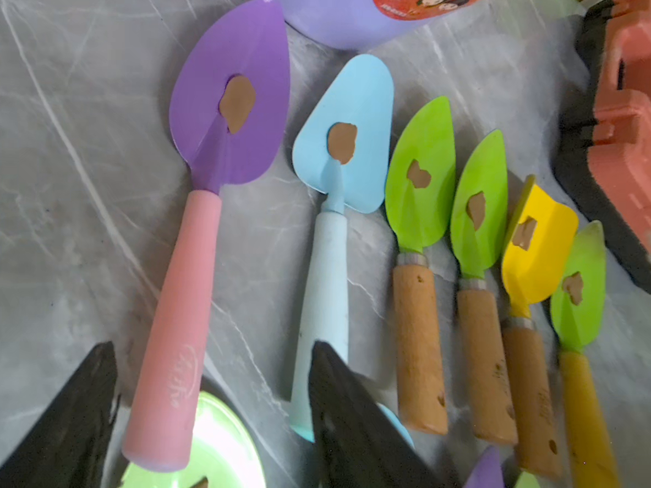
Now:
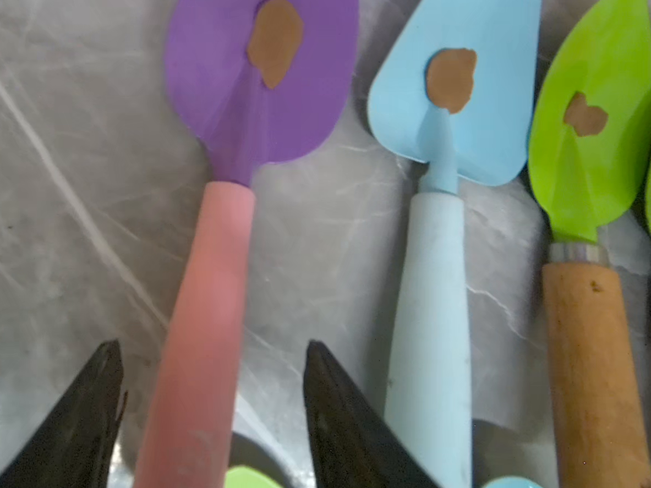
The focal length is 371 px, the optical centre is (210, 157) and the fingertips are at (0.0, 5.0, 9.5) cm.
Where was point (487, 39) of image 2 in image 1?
[363, 120]
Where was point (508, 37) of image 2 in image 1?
[375, 120]
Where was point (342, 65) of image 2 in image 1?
[278, 124]
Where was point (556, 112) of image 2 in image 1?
[401, 170]
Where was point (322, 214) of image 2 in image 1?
[260, 222]
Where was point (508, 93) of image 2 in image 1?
[374, 154]
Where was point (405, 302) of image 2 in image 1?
[311, 283]
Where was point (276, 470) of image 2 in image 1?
[222, 400]
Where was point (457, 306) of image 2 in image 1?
[342, 285]
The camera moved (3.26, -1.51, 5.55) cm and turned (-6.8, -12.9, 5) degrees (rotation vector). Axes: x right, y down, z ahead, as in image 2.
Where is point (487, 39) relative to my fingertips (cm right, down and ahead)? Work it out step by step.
Same point in image 1: (363, 120)
Lens distortion: small, but non-square pixels can throw off triangulation
Estimated depth ≈ 15.1 cm
Right of the camera ≈ 11.3 cm
Down from the camera ≈ -4.5 cm
From the fingertips = (right, down, depth) - fingertips = (11.3, -4.5, 15.1) - (0.0, 5.0, 9.5) = (11.3, -9.5, 5.6) cm
Between the fingers? no
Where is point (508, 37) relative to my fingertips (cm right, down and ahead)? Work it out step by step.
Same point in image 1: (375, 120)
Lens distortion: small
With the camera's turn undone = (375, 120) rotated by (6.8, 12.9, -5) degrees = (487, 45)
Disparity in x = 487 - 508 = -21 px
Pixels from centre = 487 - 210 = 277 px
Depth = (focal length · move right - pixels from centre · move ahead) / disparity = (371 · 3.26 - 277 · 5.55) / (-21) = (1209.46 - 1537.35) / (-21) = -327.89 / (-21) = 15.6 cm
Right of the camera ≈ 12.6 cm
Down from the camera ≈ -4.8 cm
From the fingertips = (right, down, depth) - fingertips = (12.6, -4.8, 15.6) - (0.0, 5.0, 9.5) = (12.6, -9.8, 6.1) cm
Between the fingers? no
